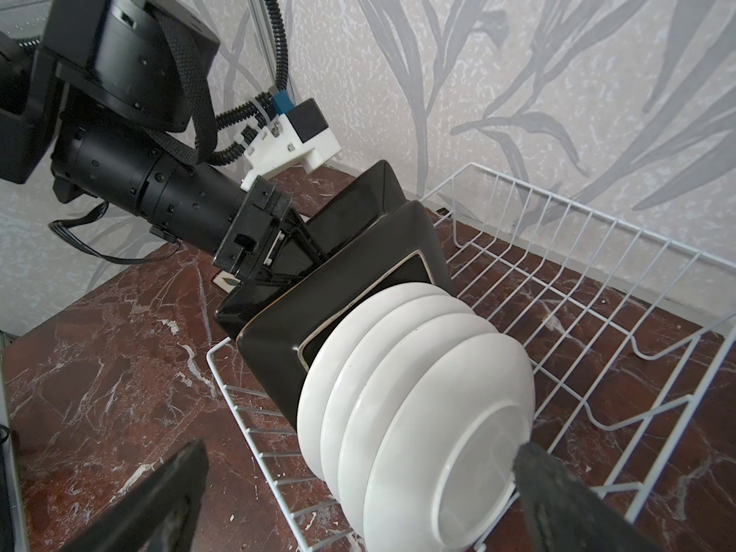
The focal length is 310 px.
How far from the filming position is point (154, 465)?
0.37 meters

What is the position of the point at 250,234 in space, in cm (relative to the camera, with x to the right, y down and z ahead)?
(-8.2, -2.7, 21.1)

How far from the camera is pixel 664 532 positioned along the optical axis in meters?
0.29

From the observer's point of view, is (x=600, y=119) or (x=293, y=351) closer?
(x=293, y=351)

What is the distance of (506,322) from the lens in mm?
439

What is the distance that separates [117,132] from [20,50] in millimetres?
66

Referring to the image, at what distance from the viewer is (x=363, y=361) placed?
21.4cm

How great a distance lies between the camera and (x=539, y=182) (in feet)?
1.61

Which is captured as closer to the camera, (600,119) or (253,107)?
(253,107)

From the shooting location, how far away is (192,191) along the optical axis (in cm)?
21.1

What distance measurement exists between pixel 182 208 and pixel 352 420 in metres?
0.18

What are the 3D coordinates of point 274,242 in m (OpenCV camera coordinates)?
(-0.073, -0.024, 0.238)

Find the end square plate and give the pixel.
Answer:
(370,191)

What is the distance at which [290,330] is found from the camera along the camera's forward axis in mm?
229

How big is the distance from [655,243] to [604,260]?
0.06 metres

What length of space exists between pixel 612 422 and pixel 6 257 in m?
0.94

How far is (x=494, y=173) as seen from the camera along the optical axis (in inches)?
20.75

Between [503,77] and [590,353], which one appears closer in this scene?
[590,353]
